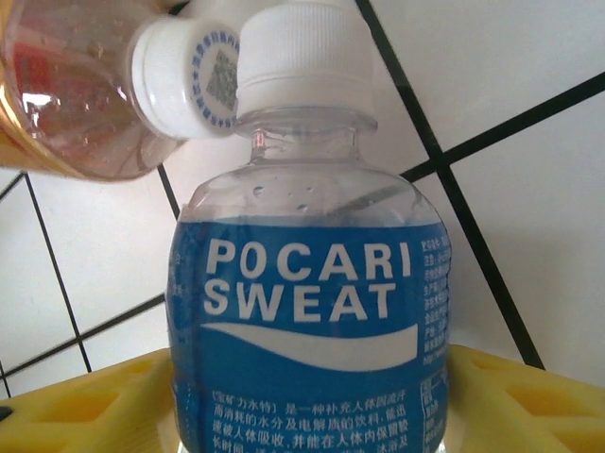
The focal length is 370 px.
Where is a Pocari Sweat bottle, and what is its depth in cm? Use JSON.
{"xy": [309, 260], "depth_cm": 6.2}
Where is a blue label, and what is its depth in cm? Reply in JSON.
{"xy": [309, 330], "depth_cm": 6.1}
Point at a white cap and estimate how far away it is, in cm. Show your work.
Position in the image: (183, 57)
Endpoints: (181, 138), (187, 19)
Size in the image = √((187 − 181)² + (138 − 19)²) = 119 px
Real size ≈ 2.9 cm
Depth = focal length × real size / size in the image = 370 × 2.9 / 119 = 9.0 cm
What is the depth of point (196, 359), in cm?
6.7
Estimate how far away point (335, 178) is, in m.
0.070
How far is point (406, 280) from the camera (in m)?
0.066
